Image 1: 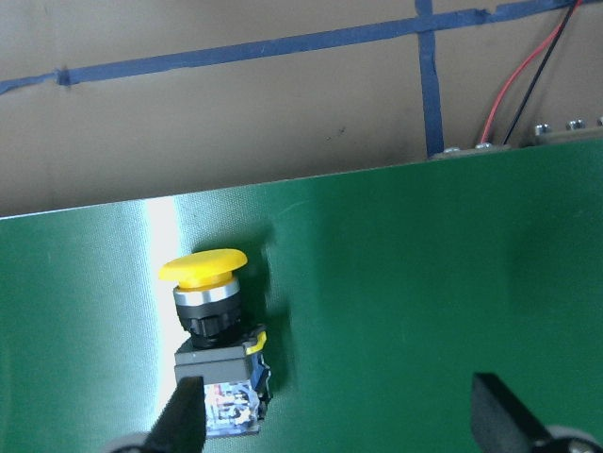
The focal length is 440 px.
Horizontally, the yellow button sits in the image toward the left.
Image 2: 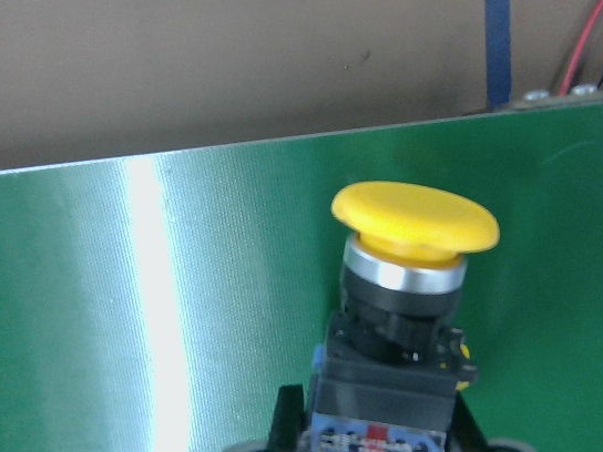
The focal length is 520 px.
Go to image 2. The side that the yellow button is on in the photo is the right.
